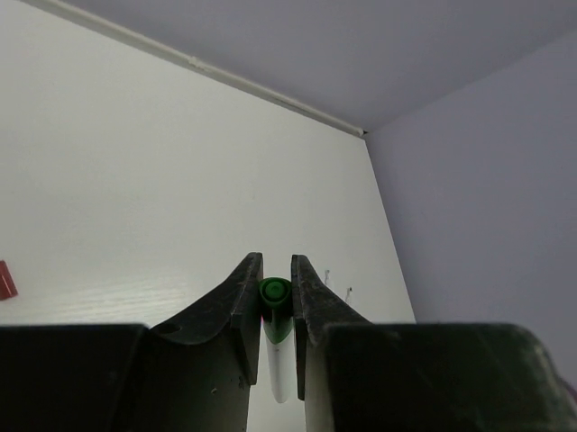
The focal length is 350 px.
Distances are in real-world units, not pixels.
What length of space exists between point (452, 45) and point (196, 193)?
0.534 meters

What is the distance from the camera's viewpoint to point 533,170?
0.721 metres

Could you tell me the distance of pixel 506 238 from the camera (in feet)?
2.461

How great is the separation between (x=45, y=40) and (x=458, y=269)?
2.742 ft

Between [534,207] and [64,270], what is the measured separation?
815 millimetres

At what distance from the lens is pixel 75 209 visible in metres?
0.336

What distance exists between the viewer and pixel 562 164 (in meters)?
0.691

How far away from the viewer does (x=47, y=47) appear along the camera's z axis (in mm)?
363

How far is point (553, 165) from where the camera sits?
0.700 m

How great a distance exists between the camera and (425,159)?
0.860m

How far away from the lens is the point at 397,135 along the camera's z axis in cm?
90.6

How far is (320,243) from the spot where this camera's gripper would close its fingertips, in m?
0.480

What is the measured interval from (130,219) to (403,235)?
68.8cm

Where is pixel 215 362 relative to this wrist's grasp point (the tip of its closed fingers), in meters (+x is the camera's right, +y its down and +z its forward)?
(-0.006, 0.006, -0.094)

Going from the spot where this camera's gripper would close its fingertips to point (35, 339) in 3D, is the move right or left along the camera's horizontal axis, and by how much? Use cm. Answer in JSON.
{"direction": "left", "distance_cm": 1.8}

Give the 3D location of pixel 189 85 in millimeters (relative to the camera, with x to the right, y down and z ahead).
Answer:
(-145, -194, 502)

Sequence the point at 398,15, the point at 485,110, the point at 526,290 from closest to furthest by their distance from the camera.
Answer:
1. the point at 398,15
2. the point at 526,290
3. the point at 485,110

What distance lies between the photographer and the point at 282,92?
0.674 metres

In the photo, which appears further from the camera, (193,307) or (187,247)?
(187,247)

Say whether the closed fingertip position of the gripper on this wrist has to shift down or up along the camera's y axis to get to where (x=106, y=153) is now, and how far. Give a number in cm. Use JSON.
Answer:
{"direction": "up", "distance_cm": 8.9}

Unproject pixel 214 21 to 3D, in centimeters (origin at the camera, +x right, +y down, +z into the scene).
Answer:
(-10.4, -26.9, 47.1)

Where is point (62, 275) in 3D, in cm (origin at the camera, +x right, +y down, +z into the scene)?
(-20.4, 4.9, 31.1)

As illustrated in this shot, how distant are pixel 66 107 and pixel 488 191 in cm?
78.6

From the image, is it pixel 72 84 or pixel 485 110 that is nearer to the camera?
pixel 72 84

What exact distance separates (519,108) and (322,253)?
1.747ft

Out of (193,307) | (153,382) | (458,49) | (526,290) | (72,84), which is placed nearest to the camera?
(153,382)

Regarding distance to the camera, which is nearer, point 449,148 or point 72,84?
point 72,84
